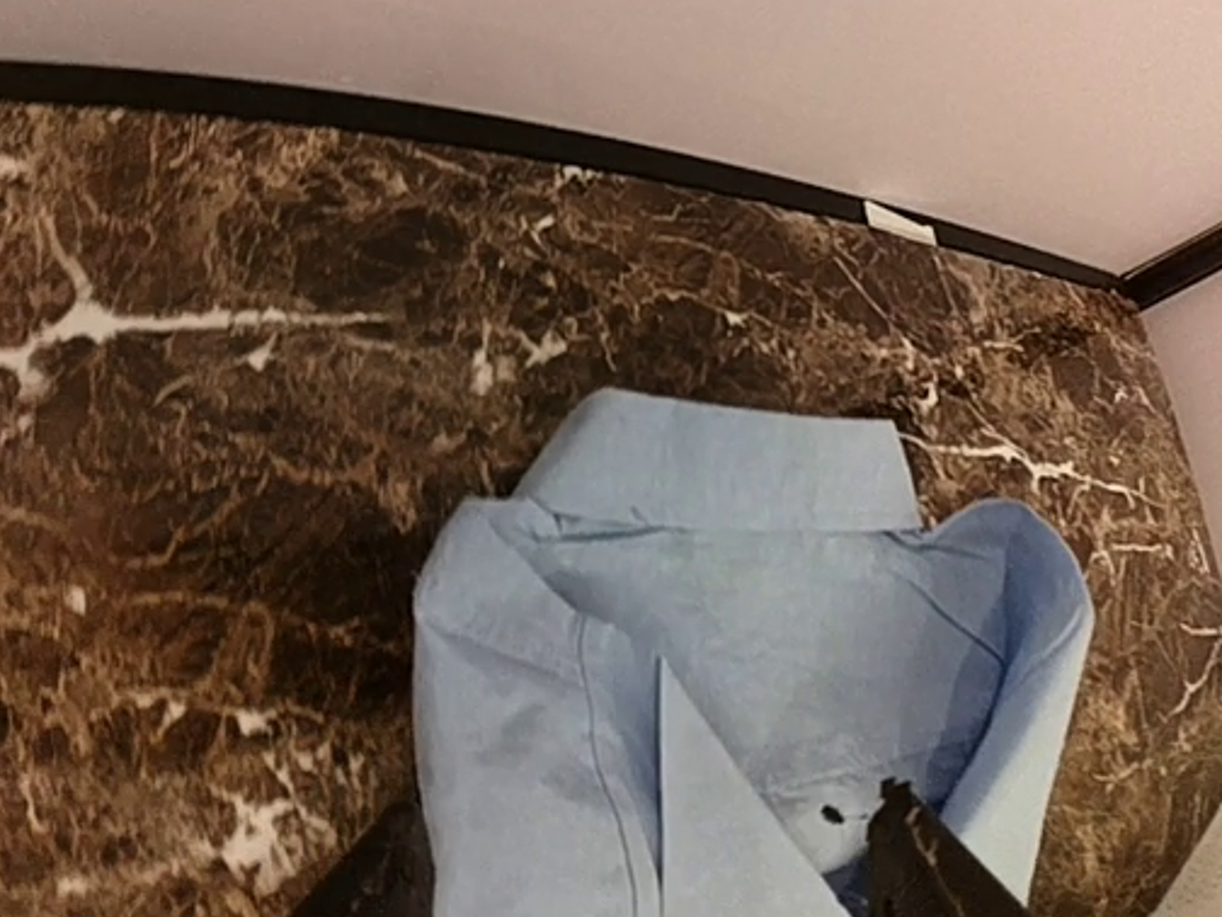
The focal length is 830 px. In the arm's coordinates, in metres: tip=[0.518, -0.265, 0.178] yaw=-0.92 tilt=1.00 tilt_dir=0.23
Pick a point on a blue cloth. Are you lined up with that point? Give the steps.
Blue cloth: at (689, 644)
Spot straight below the gripper: (356, 796)
Offset right in the picture: about 0.106 m
Offset up in the picture: about 0.055 m
Picture right, in the arm's axes = (cos(yaw), sin(yaw)) = (cos(-0.92), sin(-0.92)) = (0.606, -0.796)
Picture up, in the arm's axes = (-sin(yaw), cos(yaw)) = (0.796, 0.606)
Move = offset right * picture right + offset up * picture up = 0.106 * (0.606, -0.796) + 0.055 * (0.796, 0.606) = (0.108, -0.051) m
Target = tip + move = (0.518, -0.265) + (0.108, -0.051) = (0.626, -0.316) m
Distance to move = sqrt(0.108^2 + (-0.051)^2) = 0.119 m
Lined up (within 0.02 m)? 0.119 >= 0.02, so no
